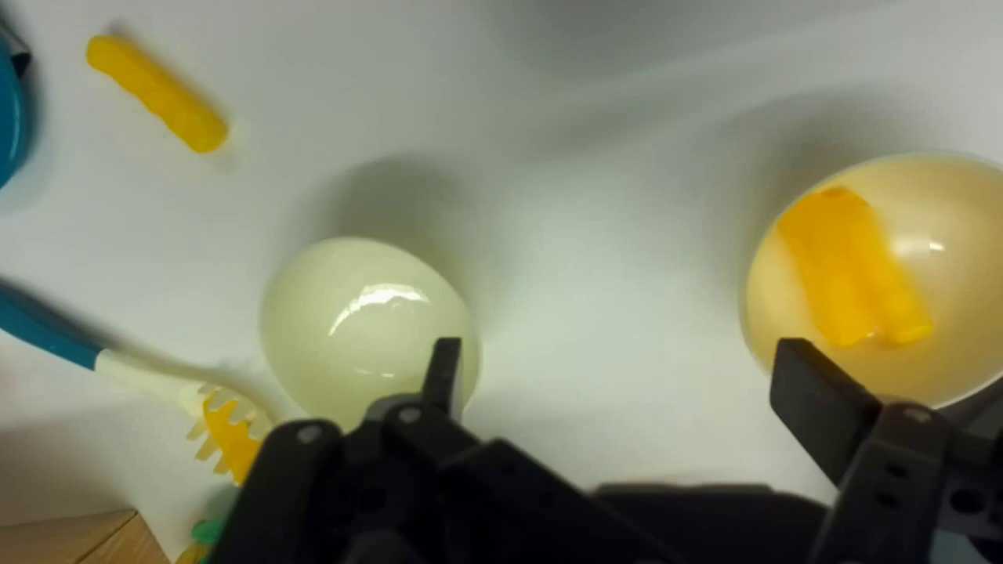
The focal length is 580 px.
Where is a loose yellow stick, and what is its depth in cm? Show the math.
Pixel: (157, 93)
Edge pixels: (145, 106), (173, 72)
Apparent size = sqrt((173 - 145)^2 + (106 - 72)^2) = 44 px
True size: about 1.6 cm
Distance = focal length * true size / apparent size = 580 * 1.6 / 44 = 21.1 cm
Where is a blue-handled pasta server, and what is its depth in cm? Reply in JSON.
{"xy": [148, 379], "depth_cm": 26.3}
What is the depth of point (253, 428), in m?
0.253
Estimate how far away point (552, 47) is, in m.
0.187
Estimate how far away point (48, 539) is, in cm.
30.0
